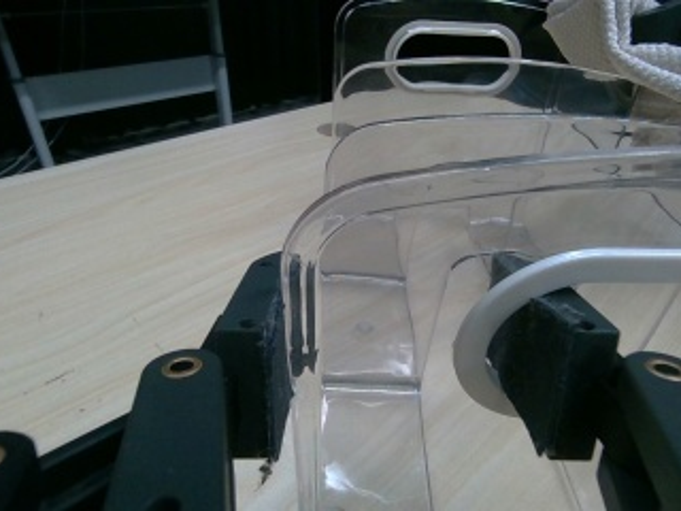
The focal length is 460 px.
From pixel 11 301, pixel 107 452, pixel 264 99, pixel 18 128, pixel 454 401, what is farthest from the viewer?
pixel 264 99

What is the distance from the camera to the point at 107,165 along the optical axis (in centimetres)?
41.7

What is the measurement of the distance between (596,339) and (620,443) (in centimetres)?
1.5

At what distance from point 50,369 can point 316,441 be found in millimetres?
134

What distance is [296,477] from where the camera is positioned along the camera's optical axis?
0.578 ft

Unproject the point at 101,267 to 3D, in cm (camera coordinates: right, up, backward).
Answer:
(-14.9, -0.7, -28.9)

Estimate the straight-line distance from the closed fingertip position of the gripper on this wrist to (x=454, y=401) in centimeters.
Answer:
11.8

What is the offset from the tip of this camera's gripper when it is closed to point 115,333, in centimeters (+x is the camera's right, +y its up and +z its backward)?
(-13.0, -3.4, -12.9)

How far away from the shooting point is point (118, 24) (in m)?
1.741

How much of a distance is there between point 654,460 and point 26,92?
198.9 cm

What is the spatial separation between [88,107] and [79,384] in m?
1.837

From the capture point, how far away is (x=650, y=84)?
0.192 metres

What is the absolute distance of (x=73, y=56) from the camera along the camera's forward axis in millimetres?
1702

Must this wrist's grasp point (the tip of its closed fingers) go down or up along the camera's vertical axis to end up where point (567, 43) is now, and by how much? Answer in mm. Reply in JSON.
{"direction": "up", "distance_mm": 104}

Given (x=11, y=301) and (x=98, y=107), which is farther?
(x=98, y=107)

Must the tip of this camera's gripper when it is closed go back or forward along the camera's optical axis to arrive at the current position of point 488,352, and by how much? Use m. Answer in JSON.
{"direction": "back", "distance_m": 0.022}

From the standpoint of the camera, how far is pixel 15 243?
1.013ft

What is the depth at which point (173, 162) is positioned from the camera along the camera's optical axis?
0.422m

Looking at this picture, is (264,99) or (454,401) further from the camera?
(264,99)

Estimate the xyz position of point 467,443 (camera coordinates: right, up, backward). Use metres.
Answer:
(0.053, -0.078, -0.189)

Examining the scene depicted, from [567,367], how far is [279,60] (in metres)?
2.421

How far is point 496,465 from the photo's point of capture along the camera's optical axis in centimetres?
18.1

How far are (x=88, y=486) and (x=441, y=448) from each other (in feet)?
0.505

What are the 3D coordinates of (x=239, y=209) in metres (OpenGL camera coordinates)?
(-0.076, 0.035, -0.352)

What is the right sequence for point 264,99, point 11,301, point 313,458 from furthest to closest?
1. point 264,99
2. point 11,301
3. point 313,458

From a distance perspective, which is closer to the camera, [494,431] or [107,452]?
[107,452]

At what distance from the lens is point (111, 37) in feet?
5.733
